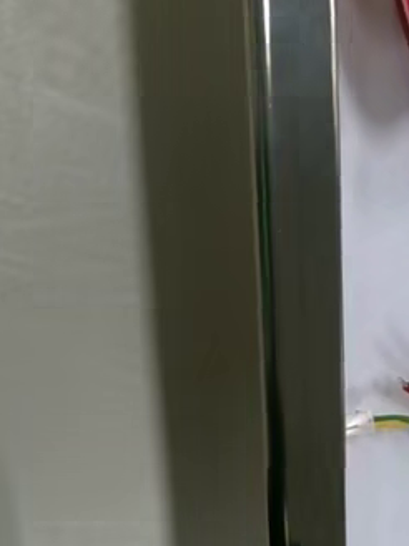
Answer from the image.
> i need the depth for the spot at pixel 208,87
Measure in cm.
11.4
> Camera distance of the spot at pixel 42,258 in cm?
10.7
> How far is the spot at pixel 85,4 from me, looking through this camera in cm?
10.4
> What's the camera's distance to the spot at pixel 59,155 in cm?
10.6
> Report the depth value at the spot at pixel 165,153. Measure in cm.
11.3
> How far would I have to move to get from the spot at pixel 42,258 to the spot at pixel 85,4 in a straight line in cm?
4.0
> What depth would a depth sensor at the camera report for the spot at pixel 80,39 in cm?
10.5
